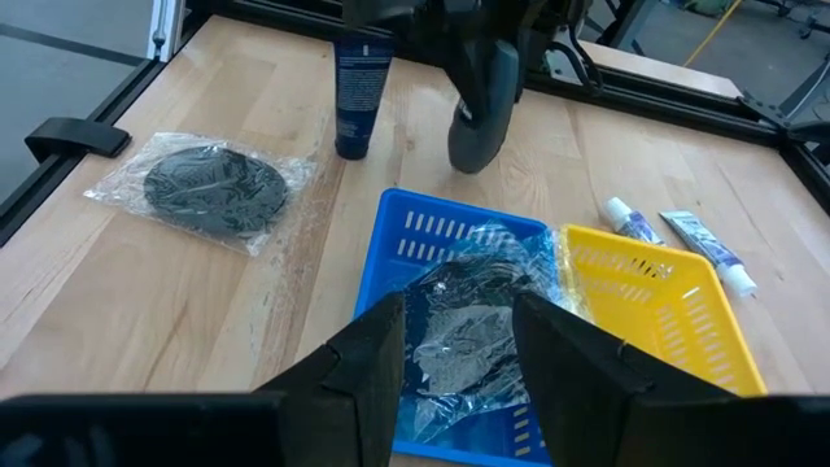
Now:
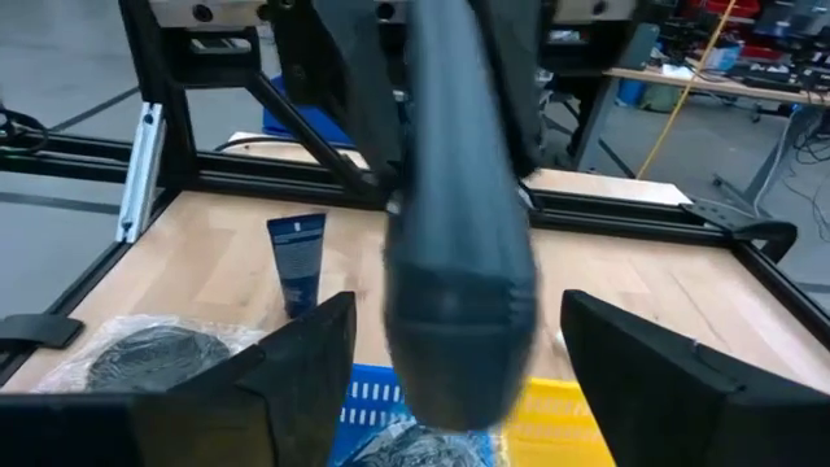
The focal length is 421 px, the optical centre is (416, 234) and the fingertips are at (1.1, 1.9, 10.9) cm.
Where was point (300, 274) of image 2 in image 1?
[359, 107]
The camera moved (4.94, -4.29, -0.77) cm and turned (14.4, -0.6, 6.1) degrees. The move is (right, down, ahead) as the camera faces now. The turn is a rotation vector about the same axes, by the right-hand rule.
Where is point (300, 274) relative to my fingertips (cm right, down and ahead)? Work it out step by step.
Same point in image 1: (359, 107)
Lens distortion: small
Corrected for the turn = (359, 107) rotated by (-14.4, 0.6, -6.1) degrees = (359, 223)
Disparity in x = 359 - 300 = 59 px
Pixels from centre = 359 - 416 = -57 px
Depth = (focal length * move right - pixels from centre * move ahead) / disparity = (421 * 4.94 - (-57) * (-0.77)) / 59 = (2079.74 - 43.89) / 59 = 2035.85 / 59 = 34.5 cm
Right of the camera = (x - centre x) * depth / focal length = (300 - 416) * 34.5 / 421 = -9.5 cm
Down from the camera = (y - centre y) * depth / focal length = (274 - 234) * 34.5 / 421 = 3.3 cm
Offset = (right, down, depth) - fingertips = (-9.5, 3.3, 34.5) - (1.1, 1.9, 10.9) = (-10.6, 1.4, 23.6) cm
Between the fingers? no
